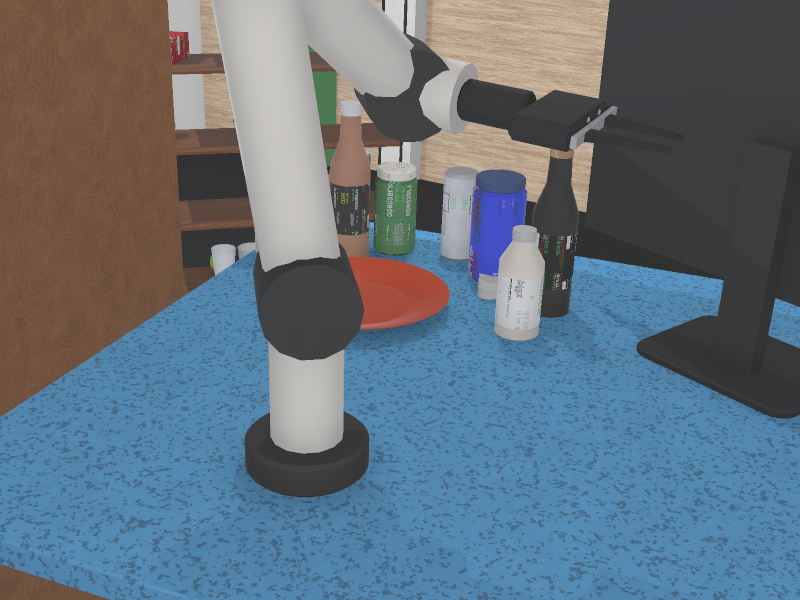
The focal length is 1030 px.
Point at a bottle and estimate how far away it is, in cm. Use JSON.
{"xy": [351, 183], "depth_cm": 148.7}
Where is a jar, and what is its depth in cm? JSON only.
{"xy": [395, 208], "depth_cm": 152.0}
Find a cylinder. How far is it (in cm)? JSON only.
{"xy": [487, 287], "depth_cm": 141.0}
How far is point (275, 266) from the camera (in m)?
0.908
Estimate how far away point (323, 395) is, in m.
0.962
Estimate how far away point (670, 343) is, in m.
1.286
